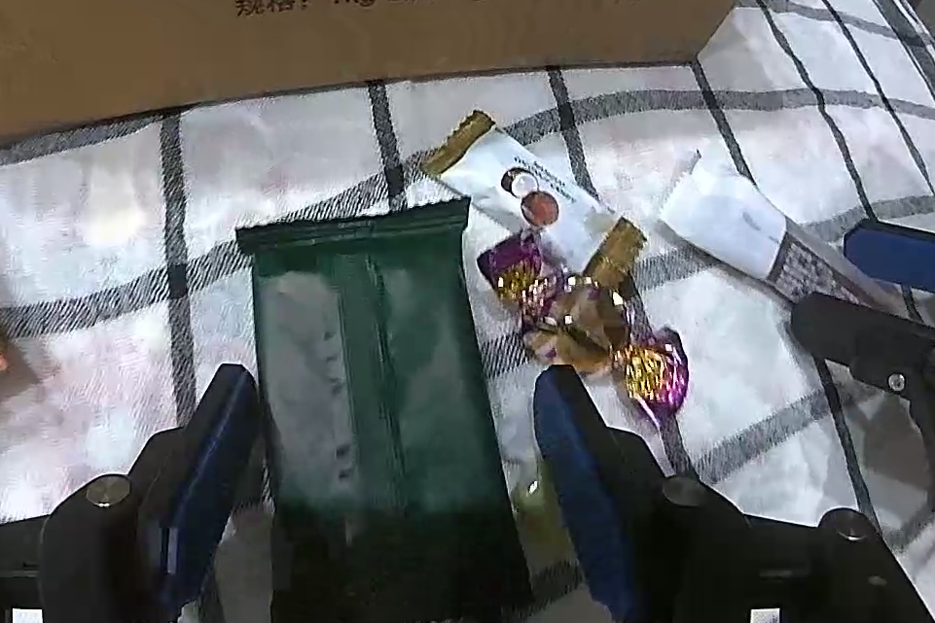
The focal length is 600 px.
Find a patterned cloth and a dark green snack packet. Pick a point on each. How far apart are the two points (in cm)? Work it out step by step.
Patterned cloth: at (112, 281), depth ≈ 13.2 cm
Dark green snack packet: at (393, 526), depth ≈ 10.8 cm
Difference in the image plane ≈ 8.2 cm
Depth difference = 13.2 − 10.8 = 2.4 cm
Straight-line distance = √(difference in the image plane² + depth difference²) = √(8.2² + 2.4²) = 8.5 cm
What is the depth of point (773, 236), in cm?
14.1
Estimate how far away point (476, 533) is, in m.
0.11
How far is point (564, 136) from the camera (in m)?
0.17
